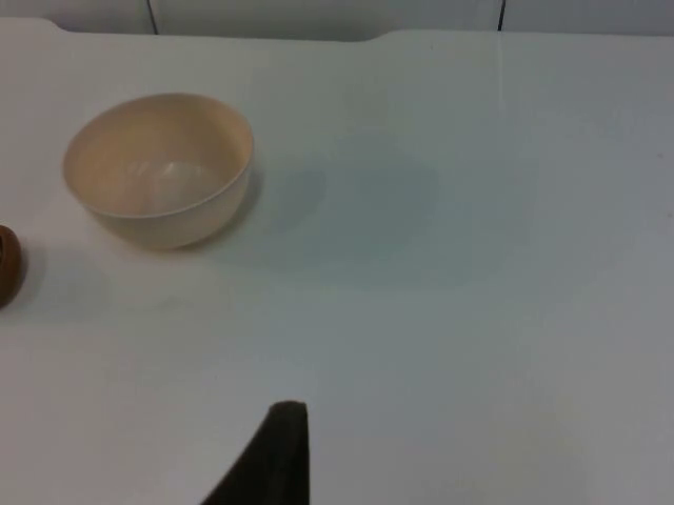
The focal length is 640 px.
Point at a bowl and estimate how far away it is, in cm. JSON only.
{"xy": [159, 169], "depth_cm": 56.8}
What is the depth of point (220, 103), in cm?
52.4
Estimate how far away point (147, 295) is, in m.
0.493
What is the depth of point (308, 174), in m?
0.576
